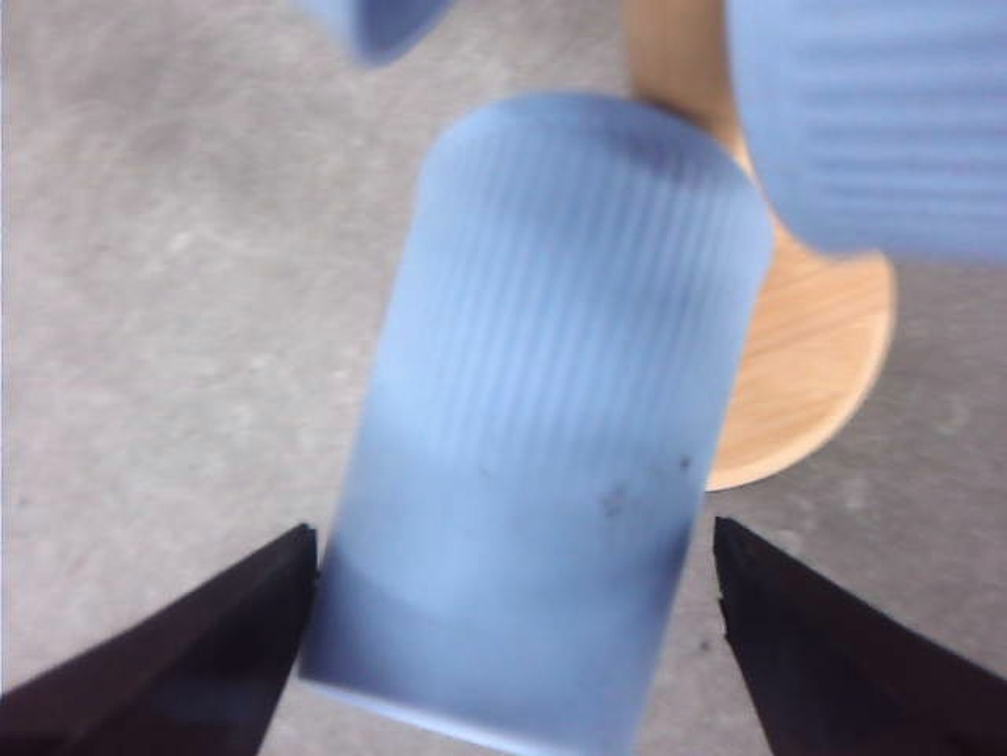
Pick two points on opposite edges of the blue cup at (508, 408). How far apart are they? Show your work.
True size: about 5.8 cm
Endpoints: (373, 371), (709, 465)
Size in the image = sqrt((709 - 373)^2 + (465 - 371)^2) = 349 px
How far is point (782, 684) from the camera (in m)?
0.100
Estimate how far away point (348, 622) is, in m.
0.108
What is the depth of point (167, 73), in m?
0.357
